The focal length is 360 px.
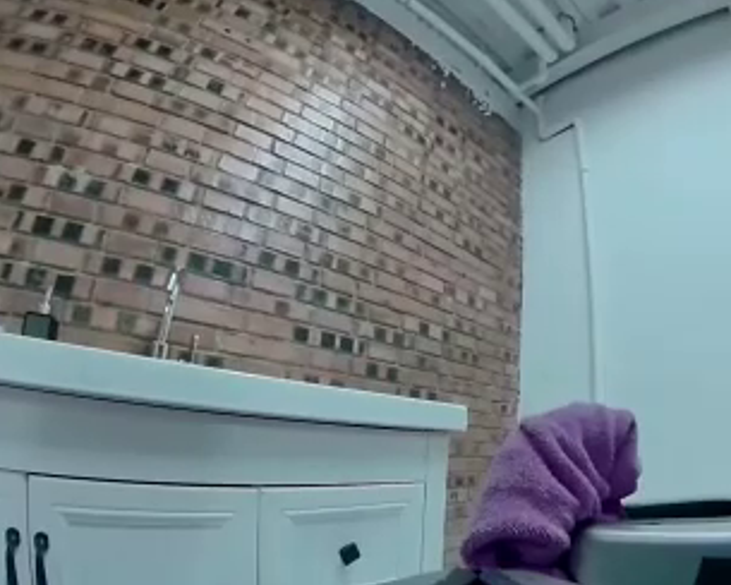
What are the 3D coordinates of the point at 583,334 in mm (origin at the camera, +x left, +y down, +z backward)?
(-883, 136, -1310)

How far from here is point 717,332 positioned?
0.882 meters

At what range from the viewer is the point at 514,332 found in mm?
1567

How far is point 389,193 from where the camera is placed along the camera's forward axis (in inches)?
53.89

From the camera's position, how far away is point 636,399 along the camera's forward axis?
103.2 centimetres

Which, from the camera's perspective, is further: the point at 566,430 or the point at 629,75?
the point at 629,75

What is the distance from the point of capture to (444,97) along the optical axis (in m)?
1.718

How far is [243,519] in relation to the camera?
42.7cm

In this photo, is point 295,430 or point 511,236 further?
point 511,236

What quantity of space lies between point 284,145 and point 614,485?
125.5 centimetres

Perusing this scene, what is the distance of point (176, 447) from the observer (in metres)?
0.424

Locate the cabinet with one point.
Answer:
(137,538)

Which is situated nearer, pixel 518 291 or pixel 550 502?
pixel 550 502

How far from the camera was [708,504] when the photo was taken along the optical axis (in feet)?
0.324

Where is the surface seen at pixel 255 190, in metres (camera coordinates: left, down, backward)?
(0.316, -0.293, -1.096)

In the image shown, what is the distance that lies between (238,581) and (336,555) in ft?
0.496

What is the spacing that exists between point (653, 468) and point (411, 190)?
137.8 centimetres

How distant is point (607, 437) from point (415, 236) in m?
1.293
